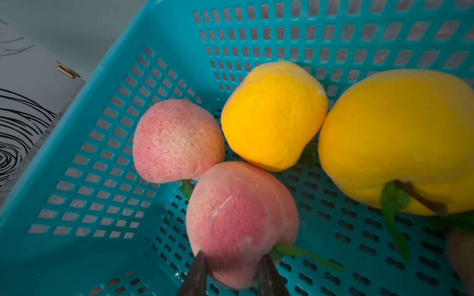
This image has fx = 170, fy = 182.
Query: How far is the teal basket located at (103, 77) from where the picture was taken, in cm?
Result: It's roughly 13.4 cm from the lens.
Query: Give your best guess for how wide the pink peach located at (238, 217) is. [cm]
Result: That'd be about 5.7 cm.
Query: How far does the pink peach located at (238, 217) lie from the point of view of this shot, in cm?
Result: Looks like 8.6 cm.
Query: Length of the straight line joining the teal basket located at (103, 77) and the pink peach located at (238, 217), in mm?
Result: 147 mm or so.
